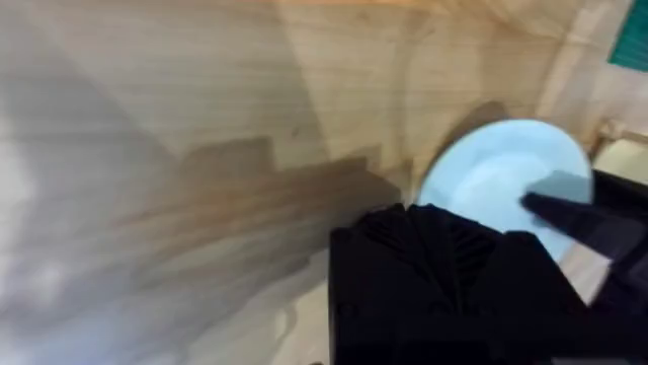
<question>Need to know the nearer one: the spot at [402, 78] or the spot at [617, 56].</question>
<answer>Closer: the spot at [402, 78]</answer>
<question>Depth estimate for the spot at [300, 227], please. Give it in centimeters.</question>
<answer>Maybe 16.7 cm.</answer>
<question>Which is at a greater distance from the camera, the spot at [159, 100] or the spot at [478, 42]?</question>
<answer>I think the spot at [478, 42].</answer>
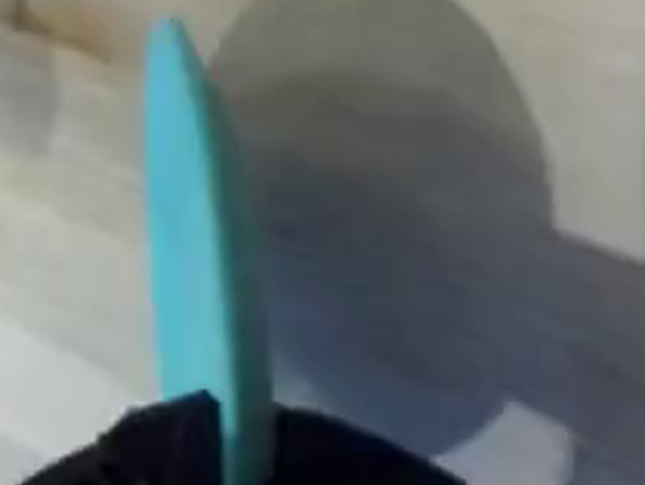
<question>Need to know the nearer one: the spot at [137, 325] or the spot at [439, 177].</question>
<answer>Closer: the spot at [439, 177]</answer>
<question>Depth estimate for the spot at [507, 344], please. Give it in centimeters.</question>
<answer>Maybe 23.7 cm.</answer>
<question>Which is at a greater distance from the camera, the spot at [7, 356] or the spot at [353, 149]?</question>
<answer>I think the spot at [7, 356].</answer>
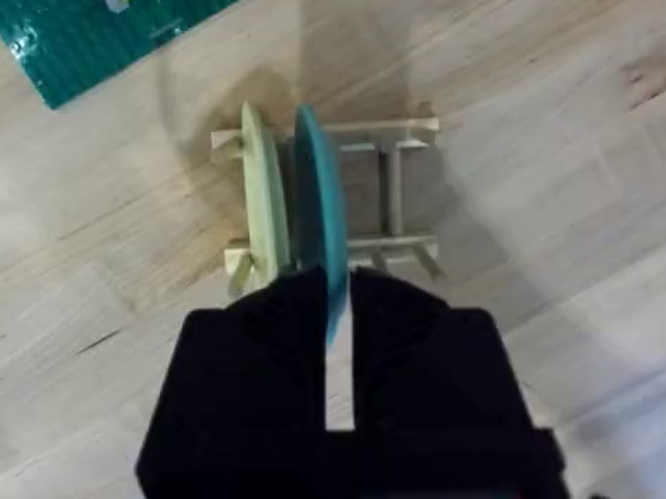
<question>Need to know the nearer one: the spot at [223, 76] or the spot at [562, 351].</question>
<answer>Closer: the spot at [223, 76]</answer>
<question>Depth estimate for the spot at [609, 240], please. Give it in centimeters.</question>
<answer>Maybe 32.4 cm.</answer>
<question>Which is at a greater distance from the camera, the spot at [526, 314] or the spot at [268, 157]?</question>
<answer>I think the spot at [526, 314].</answer>
